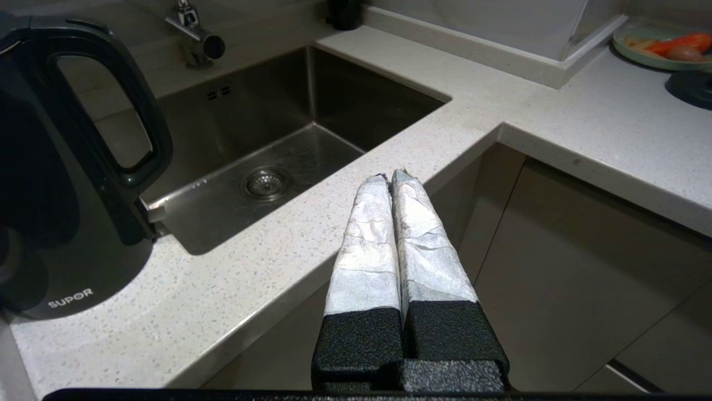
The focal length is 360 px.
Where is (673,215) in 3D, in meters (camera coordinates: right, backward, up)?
(0.430, -0.484, -0.013)

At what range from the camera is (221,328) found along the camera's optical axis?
327mm

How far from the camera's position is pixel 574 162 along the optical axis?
1.771ft

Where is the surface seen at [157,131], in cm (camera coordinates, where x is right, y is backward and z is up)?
(-17.9, -32.4, 6.8)

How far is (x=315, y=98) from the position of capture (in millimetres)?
901

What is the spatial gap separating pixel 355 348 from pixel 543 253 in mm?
711

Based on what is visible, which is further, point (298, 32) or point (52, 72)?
point (298, 32)

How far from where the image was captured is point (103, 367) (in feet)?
0.988

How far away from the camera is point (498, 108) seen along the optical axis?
61.7cm

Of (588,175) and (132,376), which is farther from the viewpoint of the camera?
(588,175)

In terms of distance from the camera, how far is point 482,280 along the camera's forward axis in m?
0.854

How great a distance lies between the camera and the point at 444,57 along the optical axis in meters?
0.762

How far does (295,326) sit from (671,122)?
0.675 m

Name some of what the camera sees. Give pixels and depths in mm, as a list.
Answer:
- electric kettle [67,184]: 293 mm
- sink [312,134]: 911 mm

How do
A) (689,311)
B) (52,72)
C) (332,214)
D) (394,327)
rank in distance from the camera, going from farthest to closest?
(689,311)
(332,214)
(52,72)
(394,327)

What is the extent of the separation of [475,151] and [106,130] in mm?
609

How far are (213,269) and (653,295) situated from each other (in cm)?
66.5

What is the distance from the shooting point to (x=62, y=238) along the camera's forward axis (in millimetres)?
302
